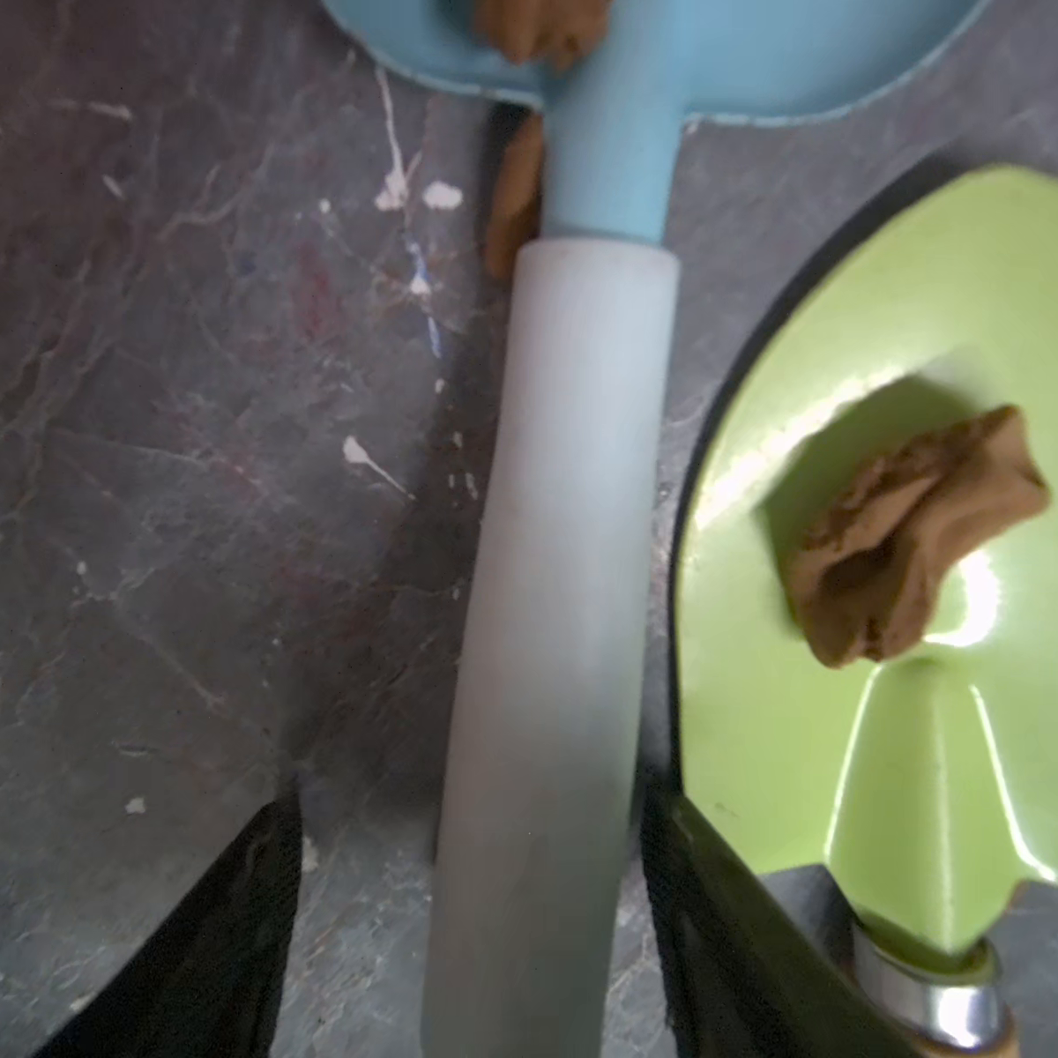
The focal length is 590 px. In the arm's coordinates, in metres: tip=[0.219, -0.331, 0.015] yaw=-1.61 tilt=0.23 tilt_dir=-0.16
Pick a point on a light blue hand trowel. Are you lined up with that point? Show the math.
Light blue hand trowel: pixel (724, 60)
Spot straight below the gripper: (473, 837)
Error right in the image: about 0.029 m
Error up in the image: about 0.101 m
Image right, in the arm's axes = (cos(yaw), sin(yaw)) = (cos(-1.61), sin(-1.61)) = (-0.039, -0.999)
Image up, in the arm's axes = (-sin(yaw), cos(yaw)) = (0.999, -0.039)
Move = error right * image right + error up * image up = 0.029 * (-0.039, -0.999) + 0.101 * (0.999, -0.039) = (0.100, -0.033) m
Goal = tip + move = (0.219, -0.331) + (0.100, -0.033) = (0.319, -0.364) m
Distance to move = sqrt(0.100^2 + (-0.033)^2) = 0.105 m
Lined up (within 0.02 m)? 0.105 >= 0.02, so no
